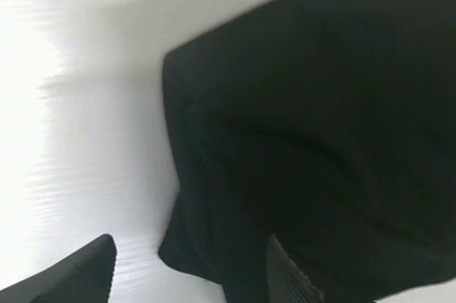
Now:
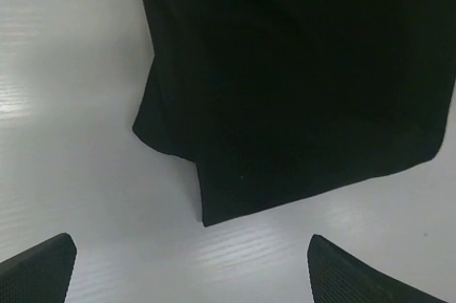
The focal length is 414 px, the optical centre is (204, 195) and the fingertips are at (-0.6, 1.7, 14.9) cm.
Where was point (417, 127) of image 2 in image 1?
out of view
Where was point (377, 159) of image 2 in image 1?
[420, 271]
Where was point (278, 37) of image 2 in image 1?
[316, 168]
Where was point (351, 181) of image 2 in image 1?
[390, 291]
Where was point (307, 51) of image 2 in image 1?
[348, 179]
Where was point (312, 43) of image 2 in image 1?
[354, 171]
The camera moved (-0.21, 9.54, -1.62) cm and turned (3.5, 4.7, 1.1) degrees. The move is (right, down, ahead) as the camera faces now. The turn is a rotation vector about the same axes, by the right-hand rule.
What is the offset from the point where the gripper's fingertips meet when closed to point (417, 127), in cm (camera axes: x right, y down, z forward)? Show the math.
Same point in image 1: out of view, so can't triangulate
Depth ≈ 30.4 cm
Right of the camera ≈ 15.8 cm
Down from the camera ≈ -5.1 cm
From the fingertips = (right, down, depth) - fingertips = (15.8, -5.1, 30.4) - (-0.6, 1.7, 14.9) = (16.4, -6.8, 15.5) cm
Between the fingers? no
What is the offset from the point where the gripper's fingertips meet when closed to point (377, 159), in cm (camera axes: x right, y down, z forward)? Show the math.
Same point in image 1: (420, 271)
Lens distortion: small
Corrected for the turn = (420, 271) rotated by (-3.5, -4.7, -1.1) degrees = (382, 290)
Parallax in y = 290 - 159 = 131 px
Pixels from centre = 290 - 195 = 95 px
Depth = (focal length * move down - pixels from centre * move ahead) / parallax = (414 * 9.54 - 95 * (-1.62)) / 131 = (3949.56 - (-153.9)) / 131 = 4103.46 / 131 = 31.3 cm
Right of the camera = (x - centre x) * depth / focal length = (377 - 204) * 31.3 / 414 = 13.1 cm
Down from the camera = (y - centre y) * depth / focal length = (159 - 195) * 31.3 / 414 = -2.7 cm
From the fingertips = (right, down, depth) - fingertips = (13.1, -2.7, 31.3) - (-0.6, 1.7, 14.9) = (13.7, -4.4, 16.4) cm
Between the fingers? no
